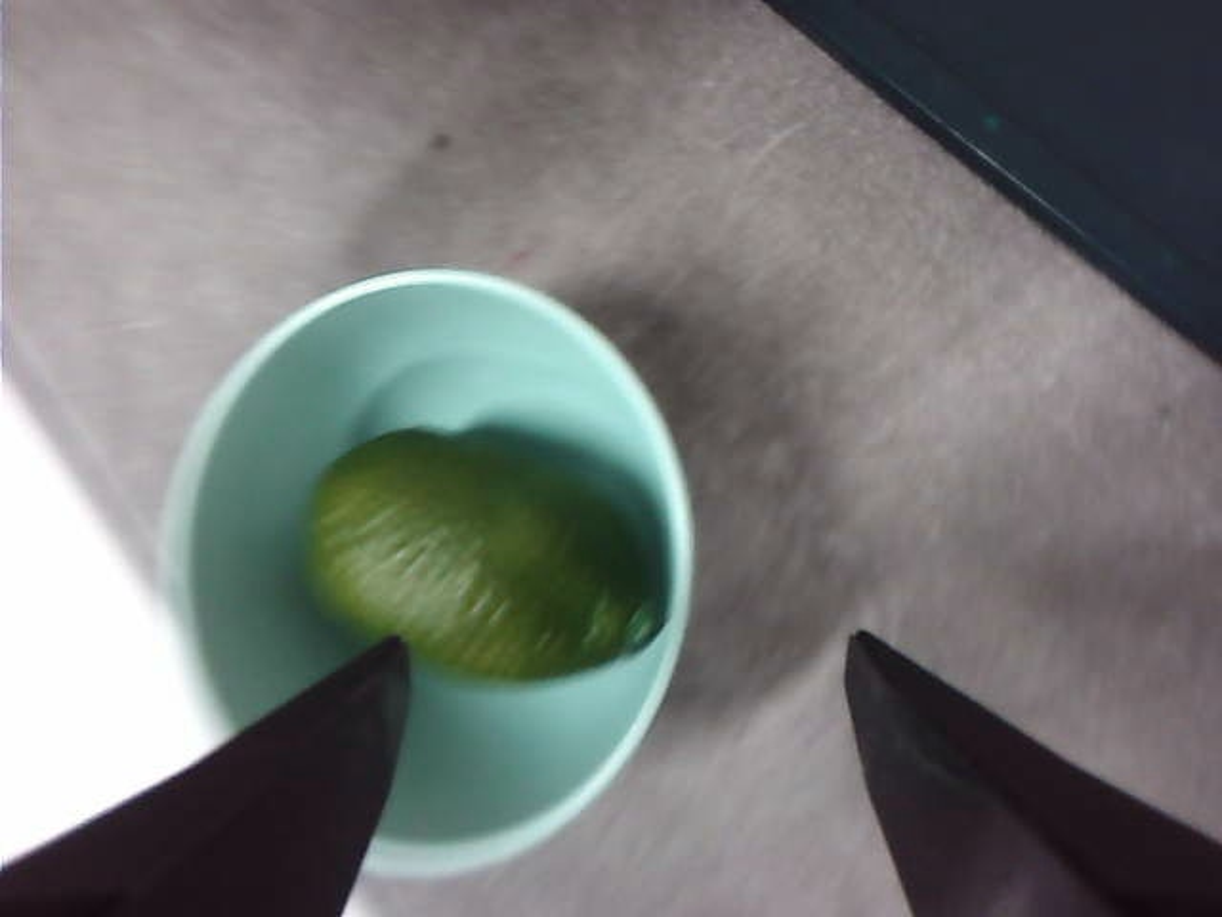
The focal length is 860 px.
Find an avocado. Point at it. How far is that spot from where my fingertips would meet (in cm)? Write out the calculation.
Where the fingertips would meet: at (633, 662), depth ≈ 12.3 cm
Avocado: at (476, 553), depth ≈ 18.5 cm
Ahead = object depth − fingertip depth = 18.5 − 12.3 = 6.2 cm
Right of the fingertips ≈ -3.3 cm
Down from the fingertips ≈ -0.9 cm
Total distance = √(ahead² + right² + down²) = √(6.2² + (-3.3)² + (-0.9)²) = 7.1 cm
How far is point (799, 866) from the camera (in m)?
0.20
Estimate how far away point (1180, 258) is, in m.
0.19
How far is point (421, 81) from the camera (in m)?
0.25
